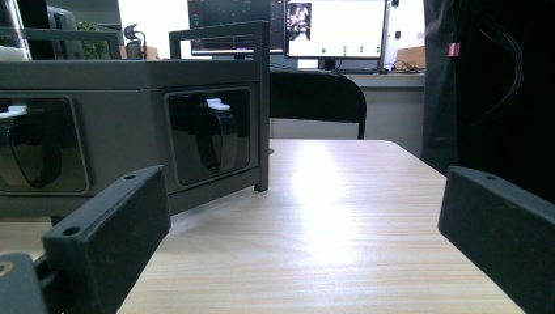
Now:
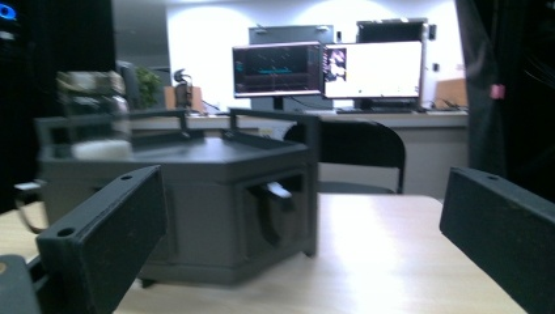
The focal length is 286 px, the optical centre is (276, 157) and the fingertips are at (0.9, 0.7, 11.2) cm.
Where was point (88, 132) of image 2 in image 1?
out of view
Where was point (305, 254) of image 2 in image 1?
[255, 189]
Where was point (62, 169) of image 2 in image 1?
out of view
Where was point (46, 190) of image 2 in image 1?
out of view
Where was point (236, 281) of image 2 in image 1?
[170, 214]
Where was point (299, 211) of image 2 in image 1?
[244, 136]
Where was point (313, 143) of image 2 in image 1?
[261, 53]
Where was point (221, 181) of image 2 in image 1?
[142, 87]
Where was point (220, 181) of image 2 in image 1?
[140, 87]
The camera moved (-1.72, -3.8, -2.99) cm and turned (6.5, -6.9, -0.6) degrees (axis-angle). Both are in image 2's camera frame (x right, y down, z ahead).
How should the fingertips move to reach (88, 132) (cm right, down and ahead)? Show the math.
In image 1: out of view, so can't triangulate
Depth: about 24.0 cm
Right of the camera = (x - centre x) * depth / focal length = (88 - 276) * 24.0 / 286 = -15.8 cm
Down from the camera = (y - centre y) * depth / focal length = (132 - 157) * 24.0 / 286 = -2.1 cm
Offset = (right, down, depth) - fingertips = (-15.8, -2.1, 24.0) - (0.9, 0.7, 11.2) = (-16.7, -2.8, 12.8) cm
Would the fingertips close on that exact spot? no
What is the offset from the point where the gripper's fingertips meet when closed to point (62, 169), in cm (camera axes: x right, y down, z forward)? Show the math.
In image 1: out of view, so can't triangulate
Depth: about 23.3 cm
Right of the camera: about -17.7 cm
Down from the camera: about 1.0 cm
Offset = (right, down, depth) - fingertips = (-17.7, 1.0, 23.3) - (0.9, 0.7, 11.2) = (-18.6, 0.3, 12.1) cm
Would the fingertips close on that exact spot? no
